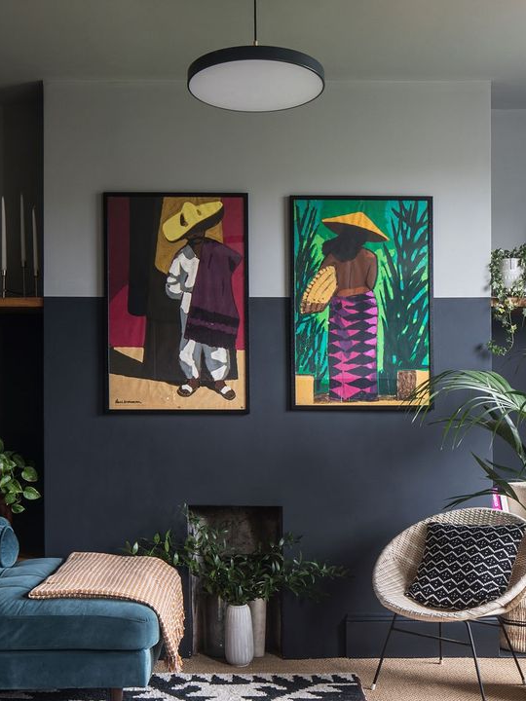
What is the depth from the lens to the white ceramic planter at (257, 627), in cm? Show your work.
Edge pixels: (256, 598), (262, 657)
Physical size across the view ≈ 30.9 cm
Size in pixels = √((262 − 256)² + (657 − 598)²) = 59 px
Focal length ≈ 820 px
Depth = focal length × physical size ÷ size in pixels = 820 × 30.9 ÷ 59 = 429.5 cm
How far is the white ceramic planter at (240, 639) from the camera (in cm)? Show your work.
Edge pixels: (239, 604), (238, 667)
Physical size across the view ≈ 31.3 cm
Size in pixels = √((239 − 238)² + (667 − 604)²) = 63 px
Depth = focal length × physical size ÷ size in pixels = 820 × 31.3 ÷ 63 = 407.4 cm
